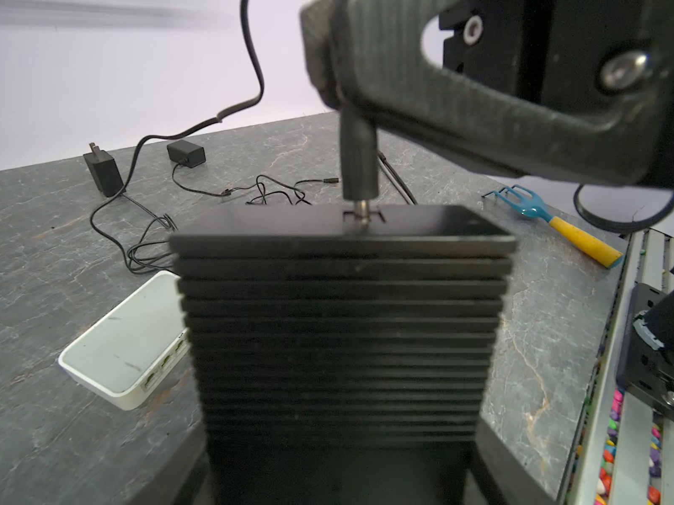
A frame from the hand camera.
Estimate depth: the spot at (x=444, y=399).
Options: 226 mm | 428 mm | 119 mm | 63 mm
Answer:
63 mm
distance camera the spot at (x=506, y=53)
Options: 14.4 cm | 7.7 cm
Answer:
7.7 cm
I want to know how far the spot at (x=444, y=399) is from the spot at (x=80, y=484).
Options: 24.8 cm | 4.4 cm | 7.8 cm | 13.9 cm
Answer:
24.8 cm
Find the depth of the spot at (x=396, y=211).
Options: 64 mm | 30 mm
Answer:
64 mm
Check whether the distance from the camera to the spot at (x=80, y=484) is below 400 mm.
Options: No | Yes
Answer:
Yes
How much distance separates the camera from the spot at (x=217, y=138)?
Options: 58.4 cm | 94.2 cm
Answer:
58.4 cm
